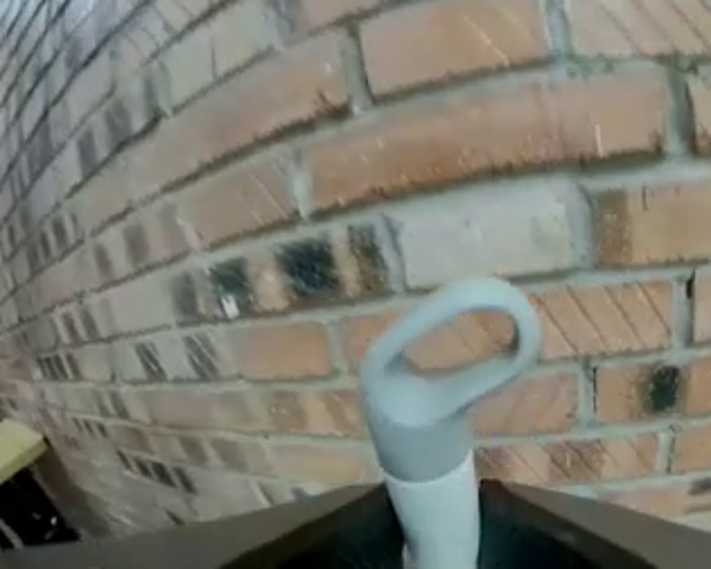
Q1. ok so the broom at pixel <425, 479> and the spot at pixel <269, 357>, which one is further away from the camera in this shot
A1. spot at pixel <269, 357>

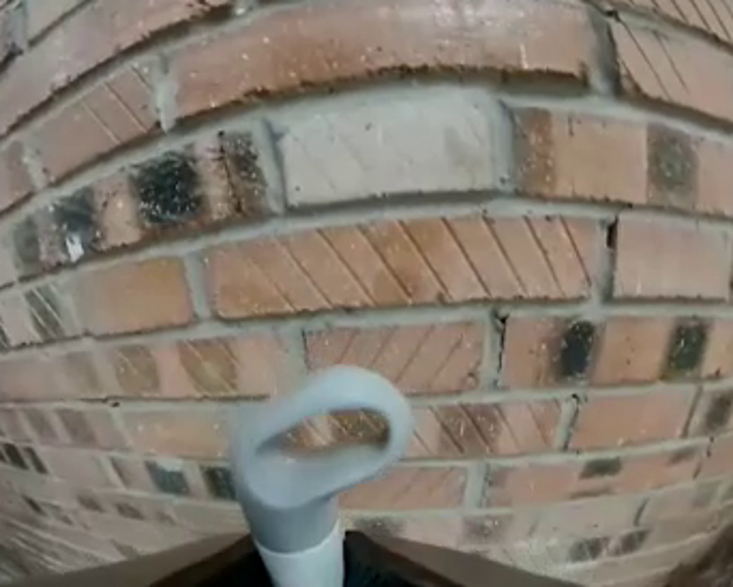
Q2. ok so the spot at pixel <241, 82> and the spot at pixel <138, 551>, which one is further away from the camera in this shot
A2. spot at pixel <138, 551>

